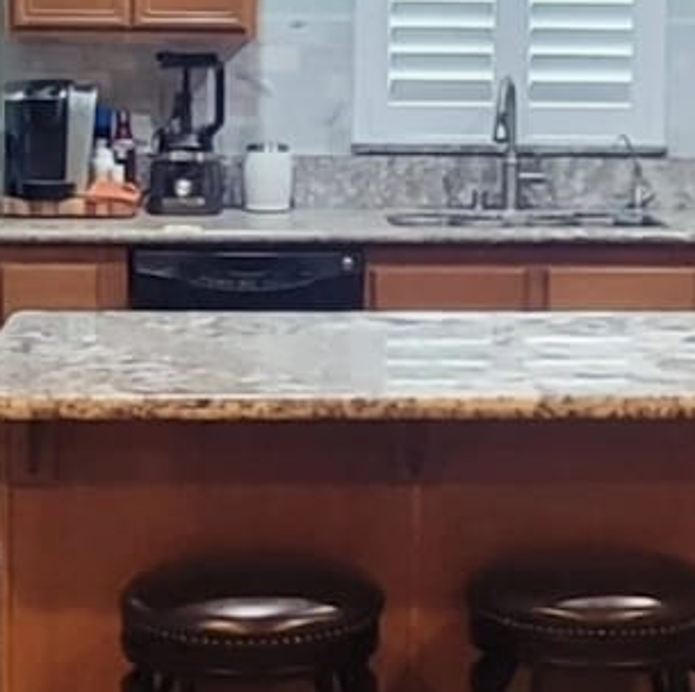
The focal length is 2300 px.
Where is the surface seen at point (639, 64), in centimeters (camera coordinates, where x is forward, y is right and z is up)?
(641, 81, 78)

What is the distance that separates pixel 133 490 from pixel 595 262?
2.51 m

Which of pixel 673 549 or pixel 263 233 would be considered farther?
pixel 263 233

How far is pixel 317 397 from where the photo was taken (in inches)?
130

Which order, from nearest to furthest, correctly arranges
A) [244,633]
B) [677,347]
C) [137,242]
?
[244,633]
[677,347]
[137,242]

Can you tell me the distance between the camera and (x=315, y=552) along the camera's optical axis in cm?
361

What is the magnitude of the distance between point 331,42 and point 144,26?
0.57 meters

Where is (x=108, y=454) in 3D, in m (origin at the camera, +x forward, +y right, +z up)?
(3.58, -0.37, -0.17)

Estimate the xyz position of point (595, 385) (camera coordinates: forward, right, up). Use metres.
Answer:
(3.39, 0.37, -0.06)

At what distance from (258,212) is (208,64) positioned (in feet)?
1.38

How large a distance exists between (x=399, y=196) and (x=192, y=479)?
296cm

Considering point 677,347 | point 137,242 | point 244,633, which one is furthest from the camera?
point 137,242

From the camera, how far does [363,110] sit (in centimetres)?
642

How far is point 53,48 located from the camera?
6398 millimetres

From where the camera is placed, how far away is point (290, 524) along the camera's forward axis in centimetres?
360

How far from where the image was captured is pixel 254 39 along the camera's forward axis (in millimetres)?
6384

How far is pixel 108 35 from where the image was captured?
620cm

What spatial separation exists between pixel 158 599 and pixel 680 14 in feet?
11.7

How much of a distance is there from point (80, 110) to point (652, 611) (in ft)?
10.5

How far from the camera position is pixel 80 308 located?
19.2 feet

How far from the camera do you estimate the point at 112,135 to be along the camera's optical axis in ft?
20.7

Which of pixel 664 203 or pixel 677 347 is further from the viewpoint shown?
pixel 664 203

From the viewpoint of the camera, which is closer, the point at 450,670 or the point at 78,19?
the point at 450,670
